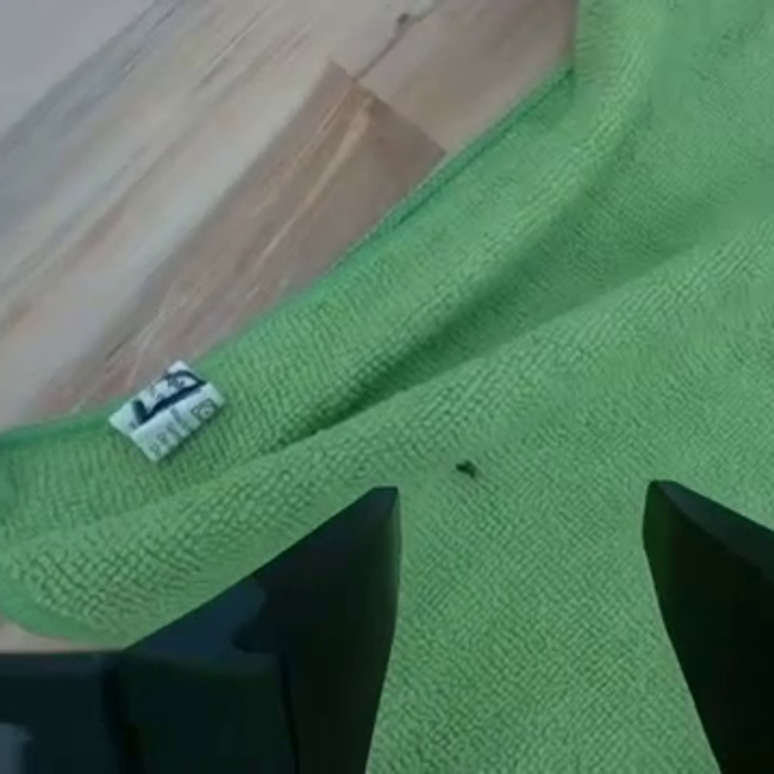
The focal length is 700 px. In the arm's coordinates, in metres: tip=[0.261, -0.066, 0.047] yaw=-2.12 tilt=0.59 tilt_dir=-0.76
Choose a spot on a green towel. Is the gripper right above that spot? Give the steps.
Green towel: at (757, 282)
Where the gripper would land: (468, 529)
Gap right in the picture ~ 0.076 m
Gap up in the picture ~ 0.063 m
Picture right, in the arm's axes = (cos(yaw), sin(yaw)) = (cos(-2.12), sin(-2.12)) = (-0.522, -0.853)
Picture up, in the arm's axes = (-sin(yaw), cos(yaw)) = (0.853, -0.522)
Move = gap right * picture right + gap up * picture up = 0.076 * (-0.522, -0.853) + 0.063 * (0.853, -0.522) = (0.014, -0.098) m
Goal = tip + move = (0.261, -0.066) + (0.014, -0.098) = (0.275, -0.164) m
Length of the move = sqrt(0.014**2 + (-0.098)**2) = 0.099 m
Lined up (within 0.02 m)? 0.099 >= 0.02, so no
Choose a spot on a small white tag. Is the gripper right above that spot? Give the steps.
Small white tag: at (179, 400)
Where the gripper would land: (468, 529)
Gap right in the picture ~ -0.065 m
Gap up in the picture ~ 0.027 m
Picture right, in the arm's axes = (cos(yaw), sin(yaw)) = (cos(-2.12), sin(-2.12)) = (-0.522, -0.853)
Picture up, in the arm's axes = (-sin(yaw), cos(yaw)) = (0.853, -0.522)
Move = gap right * picture right + gap up * picture up = -0.065 * (-0.522, -0.853) + 0.027 * (0.853, -0.522) = (0.057, 0.041) m
Goal = tip + move = (0.261, -0.066) + (0.057, 0.041) = (0.318, -0.025) m
Length of the move = sqrt(0.057**2 + 0.041**2) = 0.070 m
Lined up (within 0.02 m)? 0.070 >= 0.02, so no
